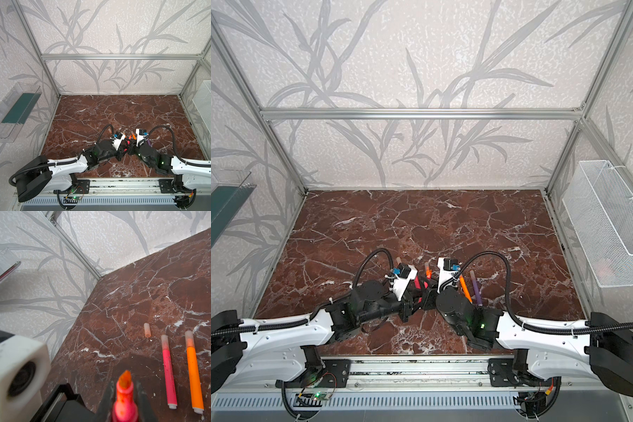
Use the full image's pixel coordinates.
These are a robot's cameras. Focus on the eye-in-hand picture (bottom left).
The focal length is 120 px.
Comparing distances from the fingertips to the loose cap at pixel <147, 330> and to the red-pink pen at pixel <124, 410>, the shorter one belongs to the red-pink pen.
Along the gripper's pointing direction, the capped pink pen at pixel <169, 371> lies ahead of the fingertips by 10 cm.
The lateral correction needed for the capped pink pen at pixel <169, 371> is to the right.
